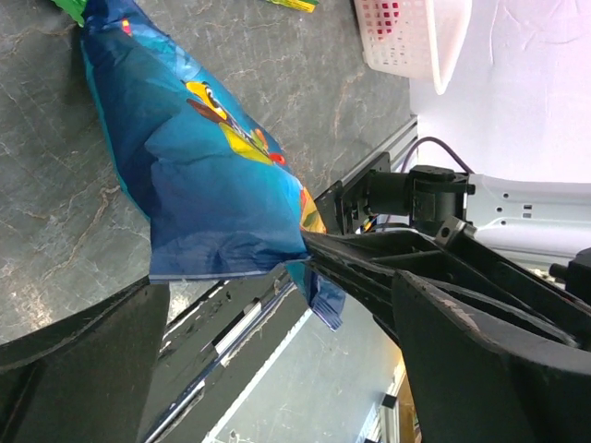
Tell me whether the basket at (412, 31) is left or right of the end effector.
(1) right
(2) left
1
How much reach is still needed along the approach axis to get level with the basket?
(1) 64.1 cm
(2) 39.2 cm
2
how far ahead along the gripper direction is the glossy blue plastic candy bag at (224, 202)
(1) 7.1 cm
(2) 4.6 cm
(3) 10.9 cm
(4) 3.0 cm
4
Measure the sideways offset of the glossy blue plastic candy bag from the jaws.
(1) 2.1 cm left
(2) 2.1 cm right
1
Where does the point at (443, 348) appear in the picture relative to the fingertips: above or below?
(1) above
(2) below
2
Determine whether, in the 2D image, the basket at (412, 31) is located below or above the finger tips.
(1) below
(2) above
2
